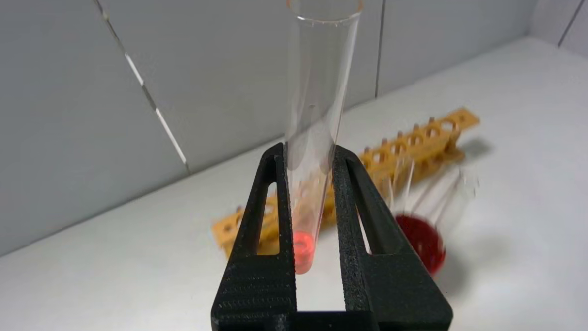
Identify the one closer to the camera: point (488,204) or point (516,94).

point (488,204)

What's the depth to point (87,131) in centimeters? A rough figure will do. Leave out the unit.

47

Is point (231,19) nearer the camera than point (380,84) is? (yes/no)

yes

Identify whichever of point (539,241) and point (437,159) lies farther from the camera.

point (437,159)

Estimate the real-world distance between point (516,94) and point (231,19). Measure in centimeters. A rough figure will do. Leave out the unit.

54

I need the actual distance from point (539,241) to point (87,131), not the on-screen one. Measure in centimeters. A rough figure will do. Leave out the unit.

65

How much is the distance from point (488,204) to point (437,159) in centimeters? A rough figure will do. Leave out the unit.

10

